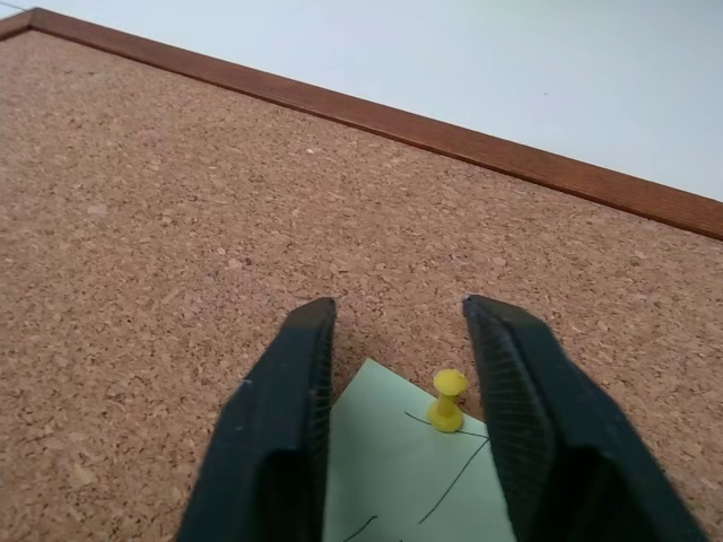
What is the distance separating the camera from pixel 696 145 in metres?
0.176

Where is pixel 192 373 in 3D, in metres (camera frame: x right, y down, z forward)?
(-0.039, 0.025, 0.105)

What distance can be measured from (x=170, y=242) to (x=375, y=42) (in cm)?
16.4

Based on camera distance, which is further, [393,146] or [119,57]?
[119,57]

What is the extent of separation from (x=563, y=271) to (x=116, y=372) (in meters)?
0.121

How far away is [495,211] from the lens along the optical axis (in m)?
0.143

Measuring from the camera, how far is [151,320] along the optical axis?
114 millimetres

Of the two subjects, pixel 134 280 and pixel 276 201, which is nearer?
pixel 134 280

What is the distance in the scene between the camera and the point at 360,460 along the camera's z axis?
9.2cm

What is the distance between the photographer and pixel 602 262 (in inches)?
5.07

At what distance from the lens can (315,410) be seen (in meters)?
0.064

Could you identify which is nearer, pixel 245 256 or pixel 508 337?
pixel 508 337

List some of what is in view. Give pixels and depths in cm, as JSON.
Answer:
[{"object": "yellow pushpin", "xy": [447, 398], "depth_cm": 9.2}, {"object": "pale green note", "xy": [389, 475], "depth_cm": 9.0}]

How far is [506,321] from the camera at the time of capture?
0.260 ft

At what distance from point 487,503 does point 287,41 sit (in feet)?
0.755

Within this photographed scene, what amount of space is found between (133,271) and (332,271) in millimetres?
56

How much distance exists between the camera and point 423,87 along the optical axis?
0.664ft

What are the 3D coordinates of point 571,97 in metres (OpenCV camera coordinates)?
(0.097, -0.078, 0.199)
